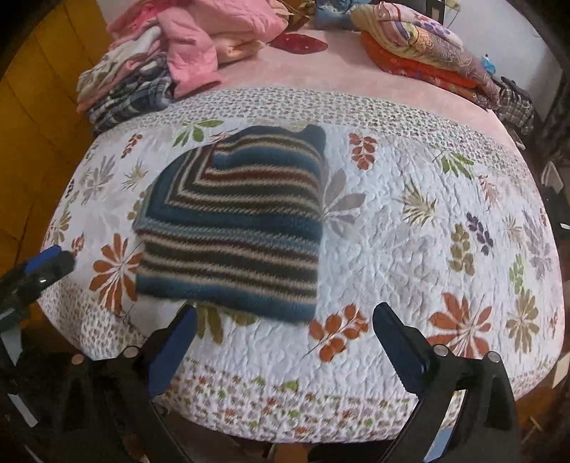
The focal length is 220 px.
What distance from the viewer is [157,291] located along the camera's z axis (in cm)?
24.2

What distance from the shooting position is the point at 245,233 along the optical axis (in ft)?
0.846

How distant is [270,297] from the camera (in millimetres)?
245

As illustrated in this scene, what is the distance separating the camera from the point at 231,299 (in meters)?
0.248

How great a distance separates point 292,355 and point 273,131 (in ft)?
1.038

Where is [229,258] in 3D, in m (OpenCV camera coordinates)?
(-0.064, 0.019, 0.253)

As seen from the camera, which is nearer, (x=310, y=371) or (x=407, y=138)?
(x=310, y=371)

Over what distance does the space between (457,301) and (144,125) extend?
2.843 feet

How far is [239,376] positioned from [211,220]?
0.210 metres

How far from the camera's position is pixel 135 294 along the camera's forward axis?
0.979 ft

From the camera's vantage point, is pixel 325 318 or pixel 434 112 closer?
pixel 325 318

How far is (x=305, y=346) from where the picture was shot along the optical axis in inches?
10.22

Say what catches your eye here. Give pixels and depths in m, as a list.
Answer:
- sweater (232, 228): 0.263 m
- quilt (410, 249): 0.297 m

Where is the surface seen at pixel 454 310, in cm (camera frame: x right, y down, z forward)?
(26.3, 10.5, 24.9)

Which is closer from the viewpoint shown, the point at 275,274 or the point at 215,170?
the point at 275,274

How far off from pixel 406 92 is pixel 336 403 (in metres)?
0.768

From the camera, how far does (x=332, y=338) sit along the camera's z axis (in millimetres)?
261

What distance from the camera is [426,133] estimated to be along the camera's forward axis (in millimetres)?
389
